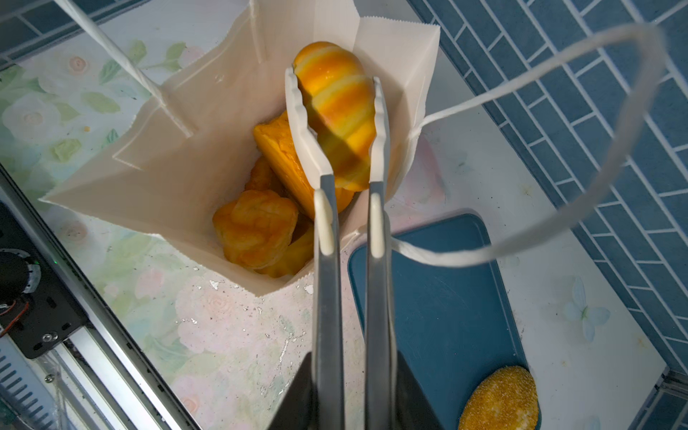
| camera range gap the point at (572, 361) over the point at (637, 82) | 136 mm |
| lens-to-point at (344, 77) distance | 147 mm |
| camera distance difference the point at (600, 307) vs the point at (122, 297) | 140 mm |
| real distance the point at (637, 82) to the point at (572, 361) | 441 mm |
| depth to the point at (65, 108) | 358 mm |
